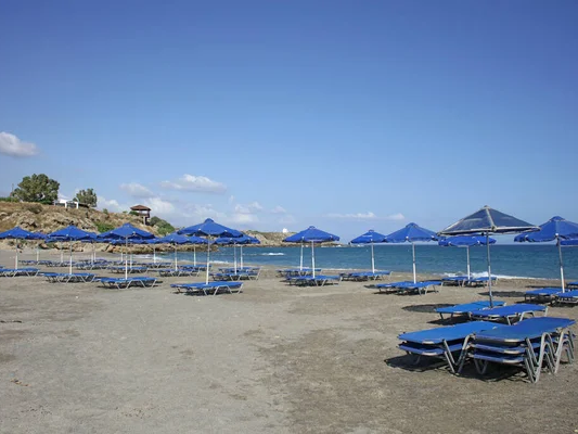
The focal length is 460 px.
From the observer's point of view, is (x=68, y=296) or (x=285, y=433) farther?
(x=68, y=296)

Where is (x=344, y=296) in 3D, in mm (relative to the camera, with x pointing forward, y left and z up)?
(15507, -1862, -2691)

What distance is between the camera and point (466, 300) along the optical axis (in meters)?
14.5

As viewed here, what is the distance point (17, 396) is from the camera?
545 cm

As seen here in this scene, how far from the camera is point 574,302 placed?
44.1ft

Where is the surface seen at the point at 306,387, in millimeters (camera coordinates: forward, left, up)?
(5838, -219, -2174)

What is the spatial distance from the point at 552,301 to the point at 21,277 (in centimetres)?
2345

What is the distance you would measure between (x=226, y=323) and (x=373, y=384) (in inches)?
202

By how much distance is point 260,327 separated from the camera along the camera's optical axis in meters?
10.0

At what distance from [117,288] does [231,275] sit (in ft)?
19.4

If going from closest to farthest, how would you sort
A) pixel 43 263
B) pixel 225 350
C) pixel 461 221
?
pixel 225 350 < pixel 461 221 < pixel 43 263

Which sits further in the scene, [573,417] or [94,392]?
[94,392]

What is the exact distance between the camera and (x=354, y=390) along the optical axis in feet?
18.9

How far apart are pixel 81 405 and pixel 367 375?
3643mm

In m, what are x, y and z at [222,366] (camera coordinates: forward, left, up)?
(6.89, 1.00, -2.25)

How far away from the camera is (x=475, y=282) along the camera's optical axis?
19.9m

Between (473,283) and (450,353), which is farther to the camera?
(473,283)

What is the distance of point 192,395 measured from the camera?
18.2ft

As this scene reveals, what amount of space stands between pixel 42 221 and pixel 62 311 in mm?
55943

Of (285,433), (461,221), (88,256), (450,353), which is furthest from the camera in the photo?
(88,256)

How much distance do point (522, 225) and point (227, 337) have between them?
650 cm

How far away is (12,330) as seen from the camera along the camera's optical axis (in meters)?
9.51

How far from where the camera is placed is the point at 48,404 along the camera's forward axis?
522cm
